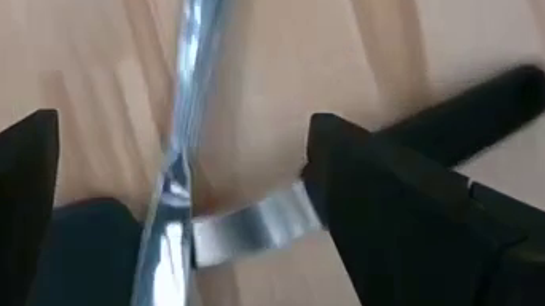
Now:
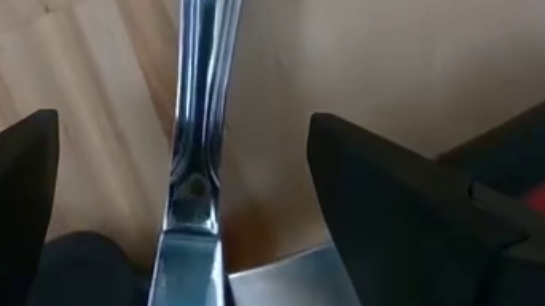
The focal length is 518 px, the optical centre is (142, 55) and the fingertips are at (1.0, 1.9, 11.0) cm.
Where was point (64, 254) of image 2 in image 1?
[83, 212]
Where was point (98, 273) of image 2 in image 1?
[107, 224]
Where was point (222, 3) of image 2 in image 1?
[201, 72]
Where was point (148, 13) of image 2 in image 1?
[158, 74]
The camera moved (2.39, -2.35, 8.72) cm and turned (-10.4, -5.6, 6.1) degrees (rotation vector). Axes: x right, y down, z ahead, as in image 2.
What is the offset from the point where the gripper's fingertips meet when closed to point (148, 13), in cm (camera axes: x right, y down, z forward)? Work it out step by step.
Match in image 1: (158, 74)
Lens distortion: small
With the camera's turn undone = (158, 74) rotated by (10.4, 5.6, -6.1) degrees = (206, -25)
Parallax in x = 206 - 148 = 58 px
Pixels from centre = 206 - 142 = 64 px
Depth = (focal length * move right - pixels from centre * move ahead) / parallax = (518 * 2.39 - 64 * 8.72) / 58 = (1238.02 - 558.08) / 58 = 679.94 / 58 = 11.7 cm
Right of the camera = (x - centre x) * depth / focal length = (148 - 142) * 11.7 / 518 = 0.1 cm
Down from the camera = (y - centre y) * depth / focal length = (13 - 55) * 11.7 / 518 = -0.9 cm
From the fingertips = (right, down, depth) - fingertips = (0.1, -0.9, 11.7) - (1.0, 1.9, 11.0) = (-0.9, -2.8, 0.7) cm
Is that point where the fingertips would close? no
